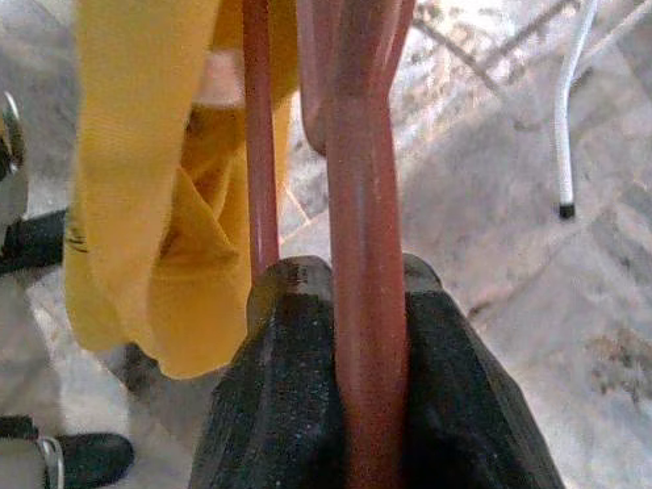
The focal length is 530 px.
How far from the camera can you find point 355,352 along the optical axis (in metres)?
0.06

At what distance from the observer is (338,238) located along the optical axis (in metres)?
0.06

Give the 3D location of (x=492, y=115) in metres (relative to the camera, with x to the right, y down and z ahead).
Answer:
(0.318, -0.248, 1.019)

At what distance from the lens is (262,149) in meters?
0.14

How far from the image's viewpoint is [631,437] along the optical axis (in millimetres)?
873

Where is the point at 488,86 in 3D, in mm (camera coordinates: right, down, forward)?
(317, -309, 1040)

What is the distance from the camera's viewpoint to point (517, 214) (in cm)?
95.9

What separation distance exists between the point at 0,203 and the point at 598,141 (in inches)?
41.14

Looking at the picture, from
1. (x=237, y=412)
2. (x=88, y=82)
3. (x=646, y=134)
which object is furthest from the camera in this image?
(x=646, y=134)

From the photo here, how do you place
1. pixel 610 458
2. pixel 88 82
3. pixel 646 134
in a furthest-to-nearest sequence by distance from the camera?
pixel 646 134 → pixel 610 458 → pixel 88 82

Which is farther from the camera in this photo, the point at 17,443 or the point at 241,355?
the point at 17,443

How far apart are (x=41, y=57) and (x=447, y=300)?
933 mm

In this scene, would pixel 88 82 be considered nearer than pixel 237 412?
No

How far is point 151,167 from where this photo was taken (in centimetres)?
15.4

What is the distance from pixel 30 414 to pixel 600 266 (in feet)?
3.10

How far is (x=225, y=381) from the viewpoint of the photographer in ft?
0.22

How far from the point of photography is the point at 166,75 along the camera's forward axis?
13.5cm

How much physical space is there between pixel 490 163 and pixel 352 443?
0.99 meters

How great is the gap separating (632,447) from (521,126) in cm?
60.6

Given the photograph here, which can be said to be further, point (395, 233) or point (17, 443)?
point (17, 443)

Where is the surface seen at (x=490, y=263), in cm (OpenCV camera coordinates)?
(28.4, 3.3, 91.1)

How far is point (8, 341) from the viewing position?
69.1 centimetres
